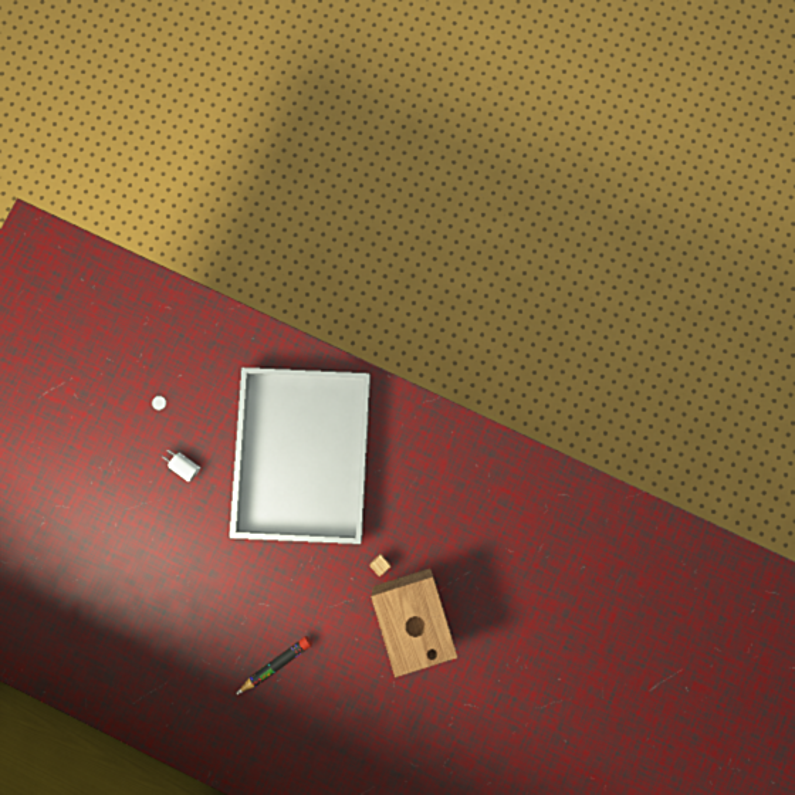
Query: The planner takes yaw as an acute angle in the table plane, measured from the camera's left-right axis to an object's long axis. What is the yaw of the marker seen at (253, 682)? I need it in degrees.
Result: 36
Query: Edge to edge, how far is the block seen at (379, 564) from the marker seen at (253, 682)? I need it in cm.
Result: 14.3
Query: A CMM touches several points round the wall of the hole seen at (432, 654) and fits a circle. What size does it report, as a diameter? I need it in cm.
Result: 1.5
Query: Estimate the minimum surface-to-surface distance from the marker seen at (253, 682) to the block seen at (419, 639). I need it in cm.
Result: 11.3
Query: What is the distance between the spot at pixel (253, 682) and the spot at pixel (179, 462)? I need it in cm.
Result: 34.8
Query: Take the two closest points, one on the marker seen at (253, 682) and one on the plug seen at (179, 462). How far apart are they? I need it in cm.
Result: 29.5
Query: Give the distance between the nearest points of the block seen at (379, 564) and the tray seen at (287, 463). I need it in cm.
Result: 3.4
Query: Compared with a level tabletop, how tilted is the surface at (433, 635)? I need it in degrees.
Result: 1
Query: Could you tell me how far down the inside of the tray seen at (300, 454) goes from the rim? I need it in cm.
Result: 2.3
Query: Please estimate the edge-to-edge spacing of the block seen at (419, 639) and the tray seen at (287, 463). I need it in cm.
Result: 7.1
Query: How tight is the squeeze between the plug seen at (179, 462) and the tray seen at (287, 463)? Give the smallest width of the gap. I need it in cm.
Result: 6.0
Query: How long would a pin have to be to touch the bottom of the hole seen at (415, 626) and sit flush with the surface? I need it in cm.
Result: 1.8
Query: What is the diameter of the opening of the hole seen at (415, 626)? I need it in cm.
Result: 2.9
